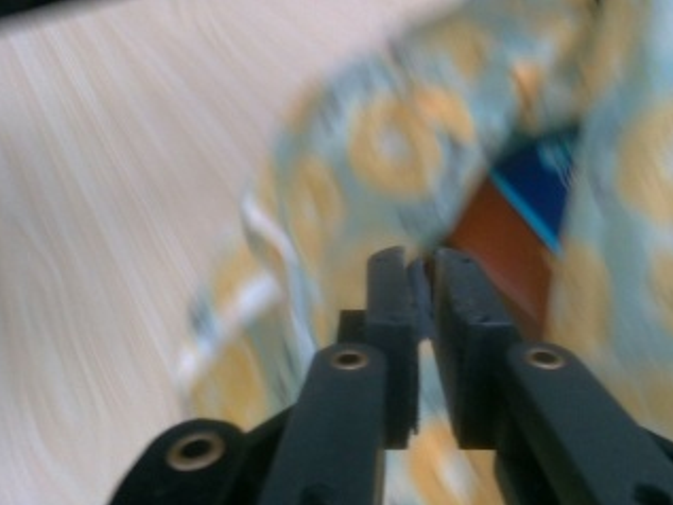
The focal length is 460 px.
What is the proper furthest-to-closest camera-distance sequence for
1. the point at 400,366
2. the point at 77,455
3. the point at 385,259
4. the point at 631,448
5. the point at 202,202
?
the point at 202,202 → the point at 77,455 → the point at 385,259 → the point at 400,366 → the point at 631,448

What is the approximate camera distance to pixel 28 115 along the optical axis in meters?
0.34

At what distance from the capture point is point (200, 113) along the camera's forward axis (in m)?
0.33

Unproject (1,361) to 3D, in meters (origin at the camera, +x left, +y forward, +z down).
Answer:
(0.168, 0.246, 0.055)

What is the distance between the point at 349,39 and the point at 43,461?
0.34m

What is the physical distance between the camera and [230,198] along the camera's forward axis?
290 millimetres

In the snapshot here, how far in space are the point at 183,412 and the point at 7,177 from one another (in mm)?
207

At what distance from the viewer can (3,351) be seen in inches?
9.80

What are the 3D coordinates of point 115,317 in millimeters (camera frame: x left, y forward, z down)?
(116, 254, 34)

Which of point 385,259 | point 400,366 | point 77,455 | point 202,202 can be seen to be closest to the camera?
point 400,366

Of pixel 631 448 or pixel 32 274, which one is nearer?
pixel 631 448

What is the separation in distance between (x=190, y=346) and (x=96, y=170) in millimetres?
147

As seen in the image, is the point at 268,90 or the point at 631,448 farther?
the point at 268,90

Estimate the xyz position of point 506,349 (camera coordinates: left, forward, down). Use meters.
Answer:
(-0.027, 0.072, 0.015)

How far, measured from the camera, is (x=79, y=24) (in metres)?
0.40

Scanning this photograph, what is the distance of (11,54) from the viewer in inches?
15.10

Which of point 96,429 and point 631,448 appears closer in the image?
point 631,448

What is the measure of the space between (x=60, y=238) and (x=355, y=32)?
10.23 inches

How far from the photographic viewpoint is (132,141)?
1.060 ft

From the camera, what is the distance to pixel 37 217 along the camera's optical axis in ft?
0.96

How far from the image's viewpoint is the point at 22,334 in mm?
253

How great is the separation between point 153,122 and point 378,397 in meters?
0.32

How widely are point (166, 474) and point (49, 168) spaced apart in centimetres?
32.0
